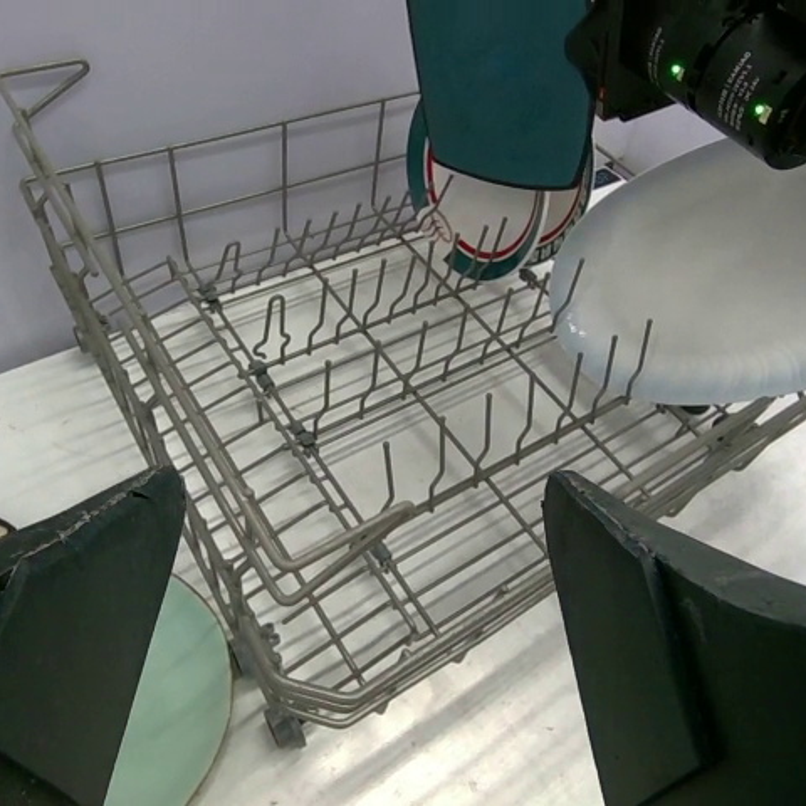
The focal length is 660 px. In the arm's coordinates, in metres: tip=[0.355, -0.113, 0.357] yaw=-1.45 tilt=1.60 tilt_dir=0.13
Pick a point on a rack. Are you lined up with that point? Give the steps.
Rack: pixel (365, 410)
Going straight down, the gripper lands at: (321, 795)
Gap right in the image ≈ 0.017 m
Gap up in the image ≈ 0.295 m
Image right, in the arm's axes = (cos(yaw), sin(yaw)) = (cos(-1.45), sin(-1.45)) = (0.121, -0.993)
Image up, in the arm's axes = (-sin(yaw), cos(yaw)) = (0.993, 0.121)
Move = gap right * image right + gap up * image up = 0.017 * (0.121, -0.993) + 0.295 * (0.993, 0.121) = (0.295, 0.019) m
New position = tip + move = (0.355, -0.113) + (0.295, 0.019) = (0.650, -0.094) m
Distance to move = sqrt(0.295^2 + 0.019^2) = 0.296 m
Lined up (within 0.02 m)? 0.296 >= 0.02, so no
